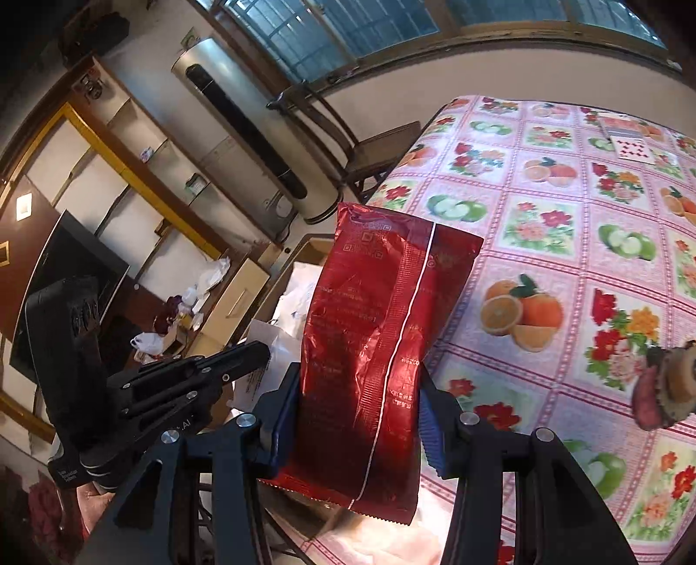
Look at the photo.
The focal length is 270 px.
- Does the spot at (440, 427) fall at a range of less than 100 mm from the camera? Return JSON.
- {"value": true}
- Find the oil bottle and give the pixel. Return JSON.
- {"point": null}
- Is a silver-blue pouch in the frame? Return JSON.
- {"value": false}
- How far is the red foil pouch at (374, 348) away from the spot at (342, 185)? (Unit: mm) Return JSON.
- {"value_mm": 2329}
